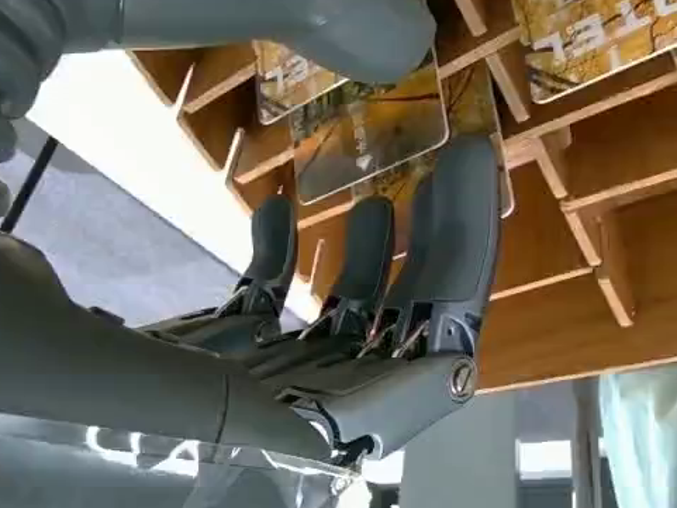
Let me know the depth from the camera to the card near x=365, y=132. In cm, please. 17.3 centimetres
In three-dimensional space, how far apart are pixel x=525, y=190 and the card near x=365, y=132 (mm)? 75 millimetres
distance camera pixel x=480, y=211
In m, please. 0.131 metres
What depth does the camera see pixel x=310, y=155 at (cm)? 18.5 centimetres
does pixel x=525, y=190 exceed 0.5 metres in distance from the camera Nope
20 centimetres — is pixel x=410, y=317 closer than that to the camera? Yep
